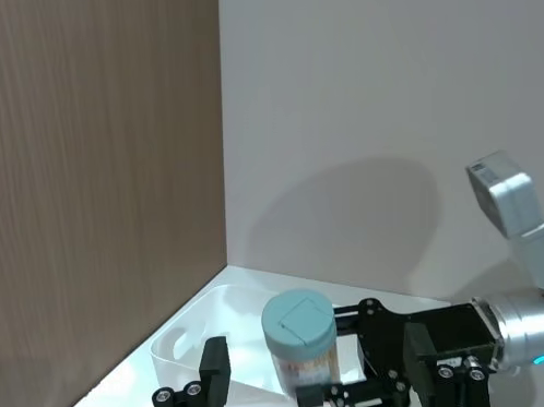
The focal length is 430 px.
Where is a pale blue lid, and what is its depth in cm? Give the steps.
Position in the image: (298, 321)
Opposite edges: (263, 332), (333, 318)
Size in pixels = √((333 - 263)² + (332 - 318)²) = 71 px
Real size ≈ 4.8 cm
Depth = focal length · real size / size in pixels = 430 · 4.8 / 71 = 29.1 cm
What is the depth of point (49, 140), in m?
0.50
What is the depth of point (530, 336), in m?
0.30
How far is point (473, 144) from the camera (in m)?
0.75
